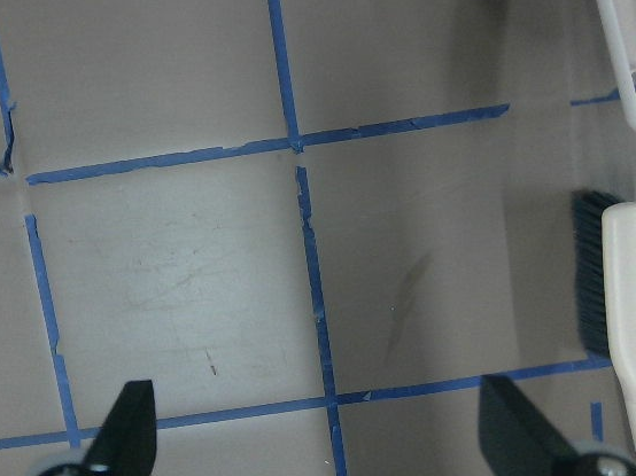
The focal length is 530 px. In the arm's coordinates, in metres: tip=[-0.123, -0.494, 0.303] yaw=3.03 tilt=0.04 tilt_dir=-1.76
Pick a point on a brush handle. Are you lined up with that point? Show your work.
Brush handle: at (619, 218)
Spot straight below the gripper: (287, 241)
Offset right in the picture ≈ 0.255 m
Offset up in the picture ≈ 0.022 m
Picture right, in the arm's axes = (cos(yaw), sin(yaw)) = (cos(3.03), sin(3.03)) = (-0.994, 0.111)
Picture up, in the arm's axes = (-sin(yaw), cos(yaw)) = (-0.111, -0.994)
Move = offset right · picture right + offset up · picture up = 0.255 · (-0.994, 0.111) + 0.022 · (-0.111, -0.994) = (-0.256, 0.006) m
New position = tip + move = (-0.123, -0.494) + (-0.256, 0.006) = (-0.379, -0.488) m
Length of the move = √((-0.256)² + 0.006²) = 0.256 m
Lined up (within 0.02 m)? 0.256 ≥ 0.02, so no
